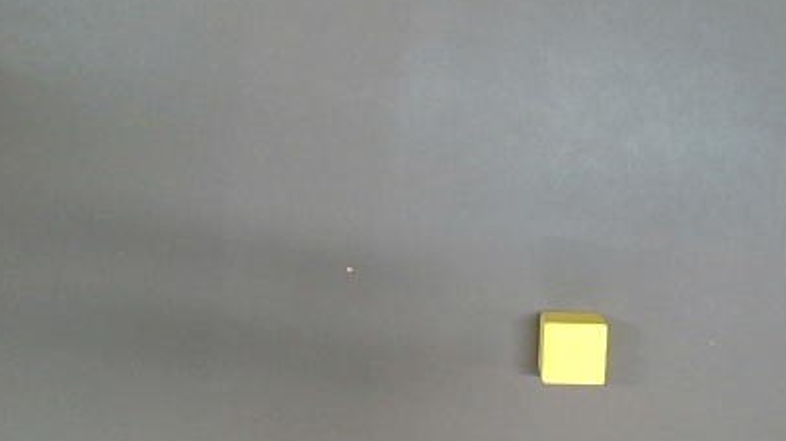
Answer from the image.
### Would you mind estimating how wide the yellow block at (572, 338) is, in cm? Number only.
5.4

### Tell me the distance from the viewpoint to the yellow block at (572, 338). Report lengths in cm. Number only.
59.6

